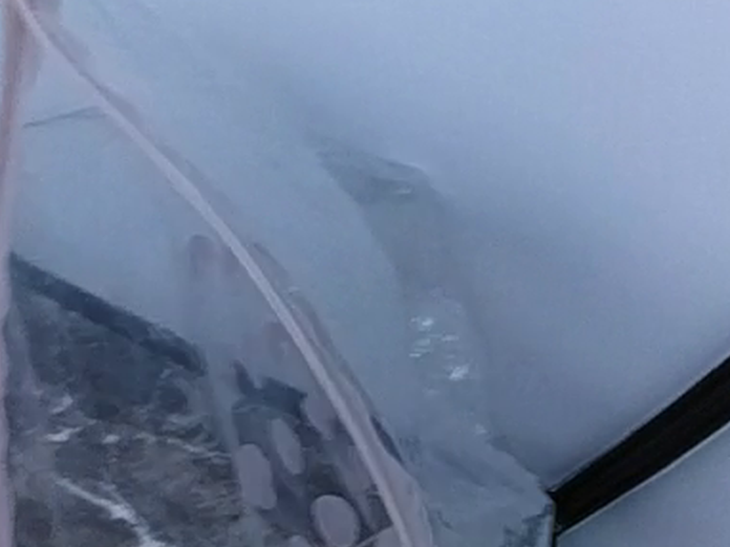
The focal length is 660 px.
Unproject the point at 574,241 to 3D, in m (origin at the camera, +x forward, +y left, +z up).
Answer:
(0.402, -0.133, 0.020)

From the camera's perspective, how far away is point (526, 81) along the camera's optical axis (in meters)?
0.343

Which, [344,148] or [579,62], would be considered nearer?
[579,62]

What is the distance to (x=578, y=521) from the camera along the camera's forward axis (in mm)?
562

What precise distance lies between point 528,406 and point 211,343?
0.260 meters

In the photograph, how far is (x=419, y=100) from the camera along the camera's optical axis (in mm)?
364

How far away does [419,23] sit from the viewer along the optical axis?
1.098ft

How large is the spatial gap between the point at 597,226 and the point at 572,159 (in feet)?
0.166

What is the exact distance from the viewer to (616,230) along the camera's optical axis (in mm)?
391

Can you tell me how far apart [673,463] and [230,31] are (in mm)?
462

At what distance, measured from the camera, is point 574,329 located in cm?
44.7

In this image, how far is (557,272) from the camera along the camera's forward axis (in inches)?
16.51

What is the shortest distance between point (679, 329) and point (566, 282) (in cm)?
9.6

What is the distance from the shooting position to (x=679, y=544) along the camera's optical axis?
0.433m

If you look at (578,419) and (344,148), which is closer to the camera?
(344,148)

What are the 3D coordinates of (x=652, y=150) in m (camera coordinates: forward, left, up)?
(0.352, -0.167, 0.073)

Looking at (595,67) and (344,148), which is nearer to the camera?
(595,67)

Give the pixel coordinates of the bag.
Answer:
(216,393)
